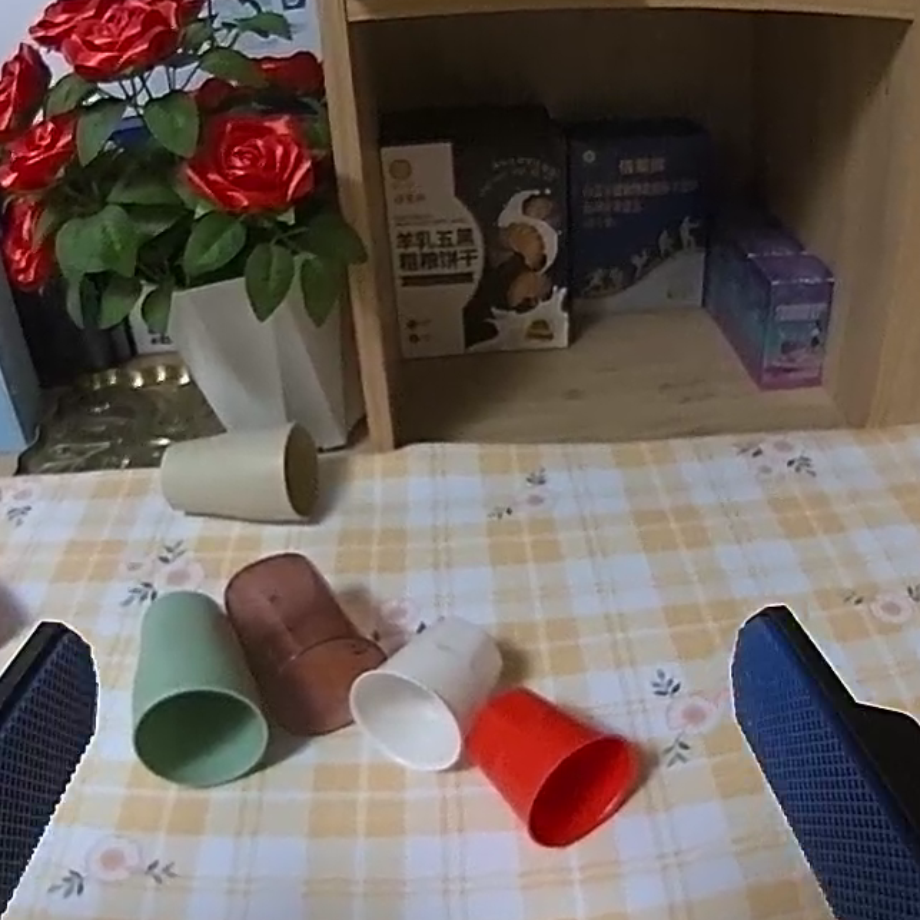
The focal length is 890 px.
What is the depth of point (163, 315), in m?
0.580
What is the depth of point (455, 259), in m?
0.824
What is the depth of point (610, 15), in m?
0.828
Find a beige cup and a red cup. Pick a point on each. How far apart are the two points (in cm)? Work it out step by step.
Beige cup: at (233, 475), depth ≈ 60.5 cm
Red cup: at (551, 766), depth ≈ 36.2 cm
Difference in the image plane ≈ 21.3 cm
Depth difference = 60.5 - 36.2 = 24.3 cm
Distance = √(difference in the image plane² + depth difference²) = √(21.3² + 24.3²) = 32.3 cm
